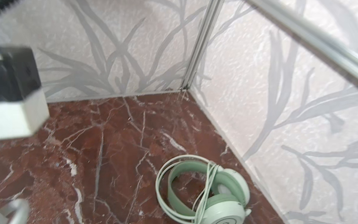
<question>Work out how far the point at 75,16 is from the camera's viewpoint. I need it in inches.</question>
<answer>~22.3 inches</answer>
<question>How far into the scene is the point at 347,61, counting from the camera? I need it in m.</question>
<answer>~0.408 metres</answer>
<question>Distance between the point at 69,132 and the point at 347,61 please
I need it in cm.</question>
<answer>~66.3 centimetres</answer>
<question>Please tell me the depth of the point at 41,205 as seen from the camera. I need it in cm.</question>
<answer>~40.5 centimetres</answer>
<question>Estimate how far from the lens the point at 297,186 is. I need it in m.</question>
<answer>~0.544 metres</answer>
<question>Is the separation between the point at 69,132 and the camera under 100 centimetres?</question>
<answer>yes</answer>
